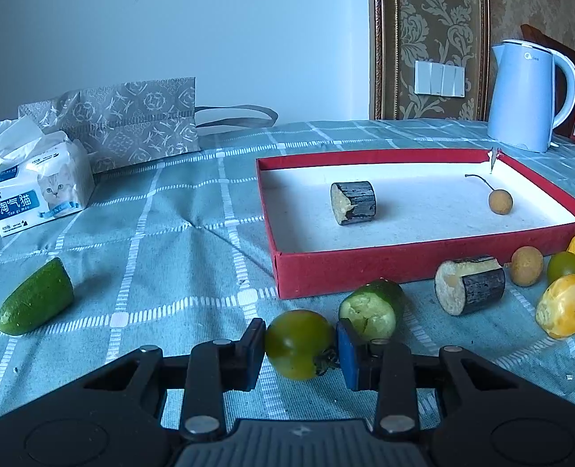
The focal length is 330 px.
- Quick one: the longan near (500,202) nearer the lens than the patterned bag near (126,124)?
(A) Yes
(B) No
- (A)
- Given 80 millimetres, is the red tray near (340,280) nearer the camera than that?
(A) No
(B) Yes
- (A)
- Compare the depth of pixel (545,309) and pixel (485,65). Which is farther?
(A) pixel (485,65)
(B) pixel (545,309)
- (A)
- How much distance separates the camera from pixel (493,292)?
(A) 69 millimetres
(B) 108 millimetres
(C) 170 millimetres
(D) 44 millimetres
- (C)
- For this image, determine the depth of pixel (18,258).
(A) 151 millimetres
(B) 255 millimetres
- (B)
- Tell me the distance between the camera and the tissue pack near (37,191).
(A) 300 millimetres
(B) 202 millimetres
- (A)
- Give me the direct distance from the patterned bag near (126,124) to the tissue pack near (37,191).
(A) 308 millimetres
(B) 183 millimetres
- (B)
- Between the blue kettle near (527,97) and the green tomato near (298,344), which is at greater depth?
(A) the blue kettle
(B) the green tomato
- (A)
